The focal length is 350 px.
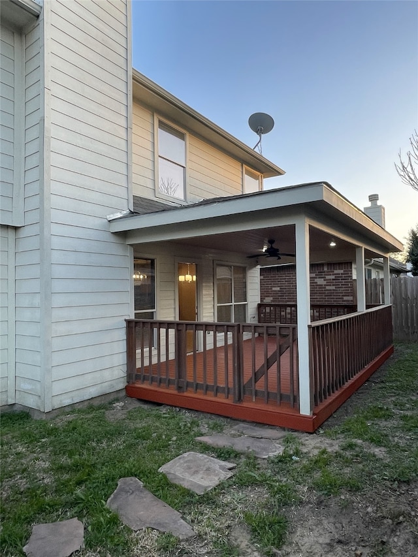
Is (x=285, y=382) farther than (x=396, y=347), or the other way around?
(x=396, y=347)

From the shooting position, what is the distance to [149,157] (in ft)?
21.4

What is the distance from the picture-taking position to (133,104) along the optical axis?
249 inches

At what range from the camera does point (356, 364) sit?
18.7 feet

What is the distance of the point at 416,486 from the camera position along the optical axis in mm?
2723

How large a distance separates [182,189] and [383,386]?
520 cm

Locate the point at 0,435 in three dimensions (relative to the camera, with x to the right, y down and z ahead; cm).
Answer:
(-231, 175, 390)

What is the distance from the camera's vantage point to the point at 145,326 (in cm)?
525

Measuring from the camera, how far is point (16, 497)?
8.86 ft

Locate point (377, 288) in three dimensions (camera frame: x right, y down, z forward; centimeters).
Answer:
(514, 30, 1071)

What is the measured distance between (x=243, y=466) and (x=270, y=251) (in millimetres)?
4414

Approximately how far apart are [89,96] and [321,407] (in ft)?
17.2

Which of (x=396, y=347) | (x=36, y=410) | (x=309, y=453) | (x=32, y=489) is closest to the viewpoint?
(x=32, y=489)

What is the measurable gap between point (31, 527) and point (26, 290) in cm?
294

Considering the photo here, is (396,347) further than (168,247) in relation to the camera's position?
Yes

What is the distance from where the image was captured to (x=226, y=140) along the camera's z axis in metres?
8.15

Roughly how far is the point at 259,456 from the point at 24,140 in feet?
15.6

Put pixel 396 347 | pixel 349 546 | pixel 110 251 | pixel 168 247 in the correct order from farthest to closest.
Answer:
pixel 396 347, pixel 168 247, pixel 110 251, pixel 349 546

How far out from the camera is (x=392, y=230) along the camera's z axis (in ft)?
90.7

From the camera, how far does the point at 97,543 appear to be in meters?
2.17

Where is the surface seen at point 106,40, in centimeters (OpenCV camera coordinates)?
(-159, -368, 543)

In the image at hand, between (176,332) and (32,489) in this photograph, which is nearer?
(32,489)

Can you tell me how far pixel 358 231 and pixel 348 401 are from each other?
2.80 meters
